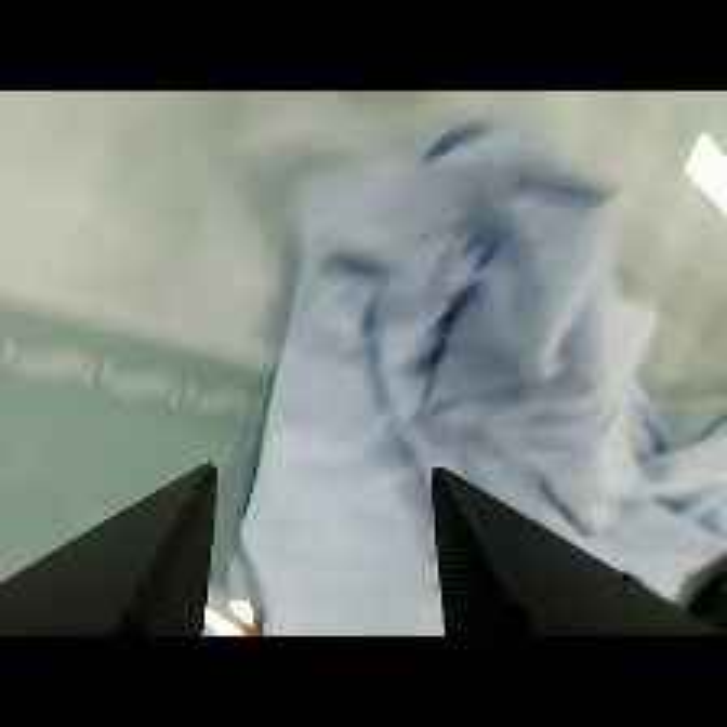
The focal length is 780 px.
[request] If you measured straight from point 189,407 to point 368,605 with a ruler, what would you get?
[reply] 7.0 inches.
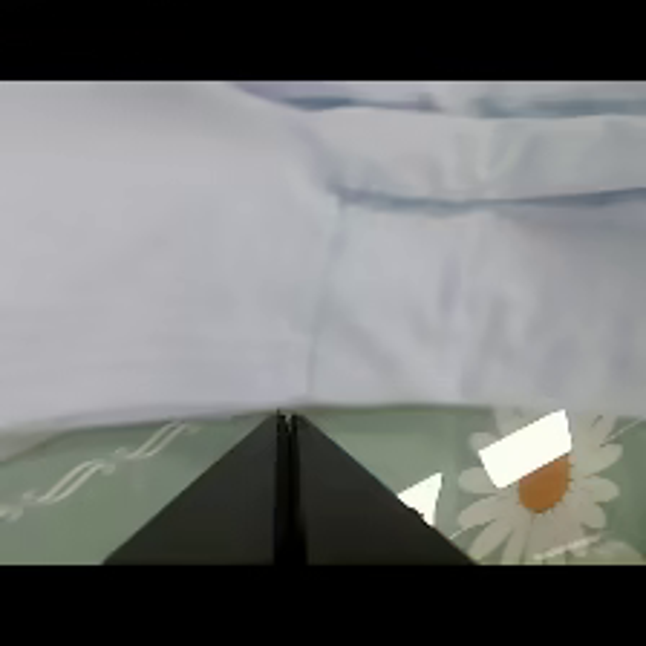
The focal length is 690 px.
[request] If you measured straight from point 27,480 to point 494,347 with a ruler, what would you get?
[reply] 8.9 inches.
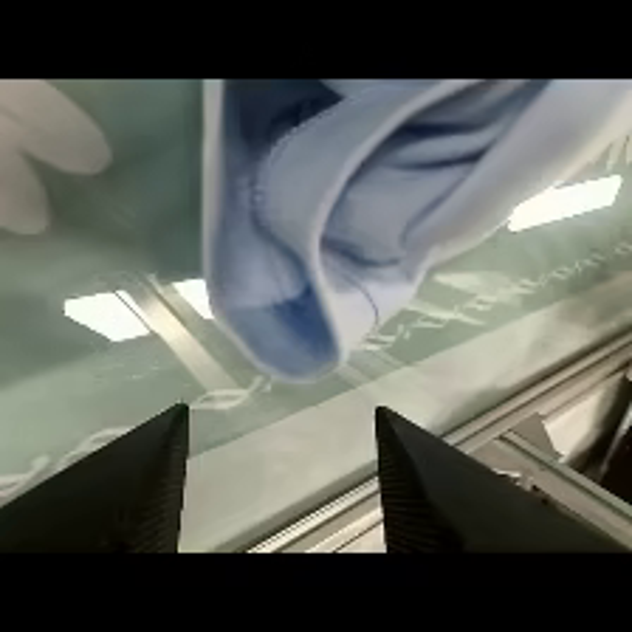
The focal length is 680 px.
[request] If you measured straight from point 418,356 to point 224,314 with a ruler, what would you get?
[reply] 4.7 inches.
